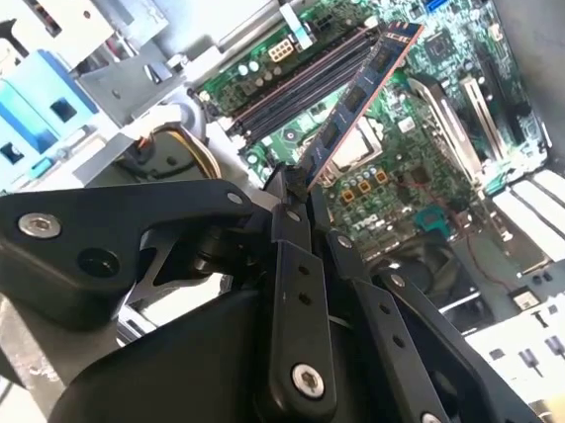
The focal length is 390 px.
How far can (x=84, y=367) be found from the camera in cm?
6.2

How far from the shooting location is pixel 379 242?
0.42 m

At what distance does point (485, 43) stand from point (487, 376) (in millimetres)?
321

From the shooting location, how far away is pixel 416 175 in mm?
383

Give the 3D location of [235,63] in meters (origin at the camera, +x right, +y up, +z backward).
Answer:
(-0.040, 0.128, -0.338)

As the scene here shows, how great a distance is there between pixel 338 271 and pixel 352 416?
0.141 ft

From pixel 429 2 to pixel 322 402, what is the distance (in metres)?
0.33

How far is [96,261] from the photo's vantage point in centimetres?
7.0

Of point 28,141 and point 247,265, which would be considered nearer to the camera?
point 247,265

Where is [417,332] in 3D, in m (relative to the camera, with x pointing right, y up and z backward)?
(0.035, -0.032, -0.102)

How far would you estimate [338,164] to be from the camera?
1.229 ft

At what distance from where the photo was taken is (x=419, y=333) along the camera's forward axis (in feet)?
0.33

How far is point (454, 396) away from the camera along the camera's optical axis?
0.09 metres

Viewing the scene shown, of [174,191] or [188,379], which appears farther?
[174,191]

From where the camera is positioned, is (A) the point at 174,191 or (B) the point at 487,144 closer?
(A) the point at 174,191

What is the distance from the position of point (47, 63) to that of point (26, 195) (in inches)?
6.11

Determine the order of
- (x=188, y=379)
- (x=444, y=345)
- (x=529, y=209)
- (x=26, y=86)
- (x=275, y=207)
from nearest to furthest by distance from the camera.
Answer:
(x=188, y=379)
(x=444, y=345)
(x=275, y=207)
(x=26, y=86)
(x=529, y=209)

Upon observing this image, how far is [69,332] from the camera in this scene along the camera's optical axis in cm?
6.5

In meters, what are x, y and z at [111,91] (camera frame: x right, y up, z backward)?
(-0.101, 0.071, -0.230)

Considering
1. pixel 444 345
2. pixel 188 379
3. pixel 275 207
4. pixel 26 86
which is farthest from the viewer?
pixel 26 86

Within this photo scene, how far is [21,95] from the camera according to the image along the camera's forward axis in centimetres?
20.0

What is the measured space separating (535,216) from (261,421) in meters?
0.36

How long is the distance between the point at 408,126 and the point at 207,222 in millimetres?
304
